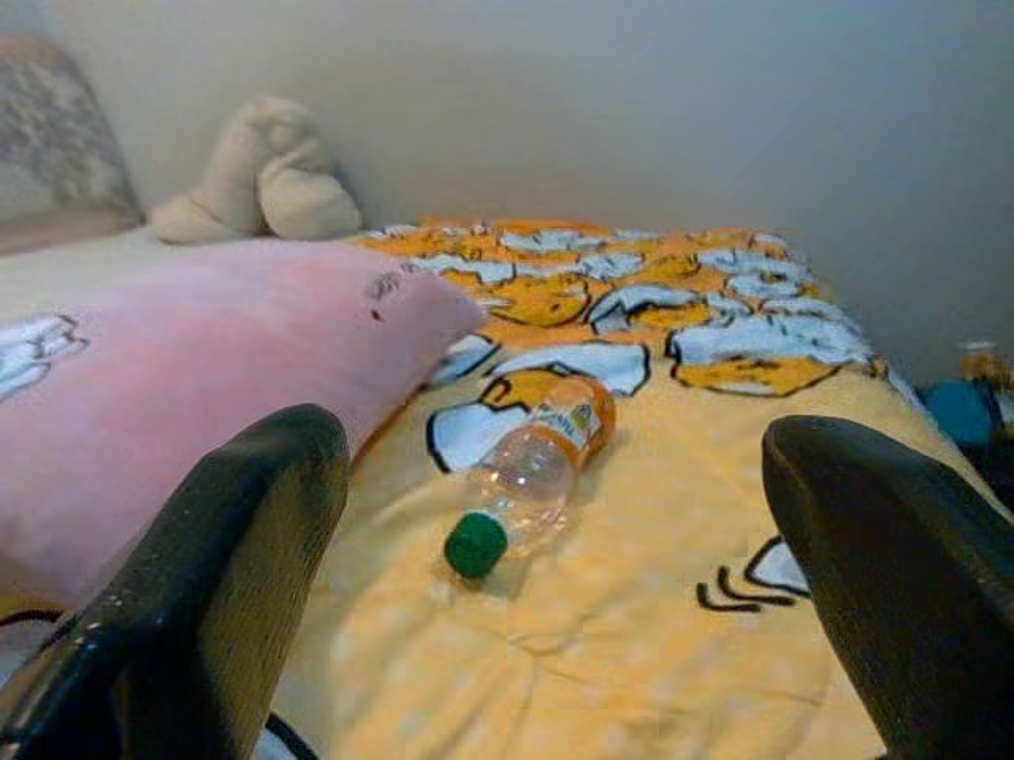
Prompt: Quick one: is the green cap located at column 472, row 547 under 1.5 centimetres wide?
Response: no

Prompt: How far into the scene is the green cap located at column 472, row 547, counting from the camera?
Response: about 33.7 centimetres

